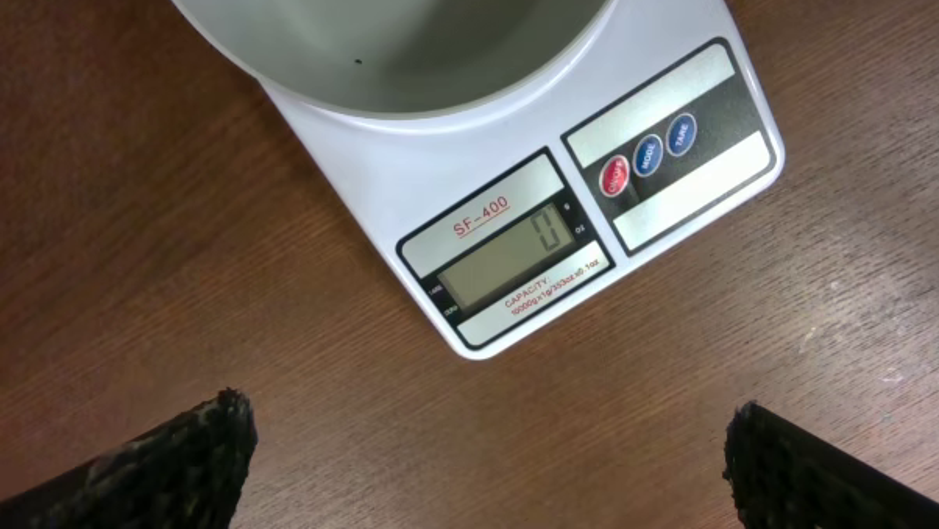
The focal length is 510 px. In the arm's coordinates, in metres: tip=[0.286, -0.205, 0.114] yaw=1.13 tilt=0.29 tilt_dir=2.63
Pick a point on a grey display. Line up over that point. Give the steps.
Grey display: pixel (538, 237)
Going straight down, the gripper lands at: (490, 290)
Error right in the image ≈ 0.019 m
Error up in the image ≈ 0.021 m
Image right, in the arm's axes = (cos(yaw), sin(yaw)) = (cos(1.13), sin(1.13)) = (0.427, 0.904)
Image up, in the arm's axes = (-sin(yaw), cos(yaw)) = (-0.904, 0.427)
Move = error right * image right + error up * image up = 0.019 * (0.427, 0.904) + 0.021 * (-0.904, 0.427) = (-0.011, 0.026) m
New position = tip + move = (0.286, -0.205) + (-0.011, 0.026) = (0.275, -0.179) m
Length of the move = sqrt((-0.011)^2 + 0.026^2) = 0.028 m
Lined up before moving (within 0.02 m)? 0.028 >= 0.02, so no
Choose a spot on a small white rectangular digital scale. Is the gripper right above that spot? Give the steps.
Small white rectangular digital scale: pixel (515, 203)
Going straight down, the gripper lands at: (490, 290)
Error right in the image ≈ 0.009 m
Error up in the image ≈ 0.034 m
Image right, in the arm's axes = (cos(yaw), sin(yaw)) = (cos(1.13), sin(1.13)) = (0.427, 0.904)
Image up, in the arm's axes = (-sin(yaw), cos(yaw)) = (-0.904, 0.427)
Move = error right * image right + error up * image up = 0.009 * (0.427, 0.904) + 0.034 * (-0.904, 0.427) = (-0.027, 0.023) m
New position = tip + move = (0.286, -0.205) + (-0.027, 0.023) = (0.259, -0.182) m
Length of the move = sqrt((-0.027)^2 + 0.023^2) = 0.035 m
Lined up (within 0.02 m)? 0.035 >= 0.02, so no
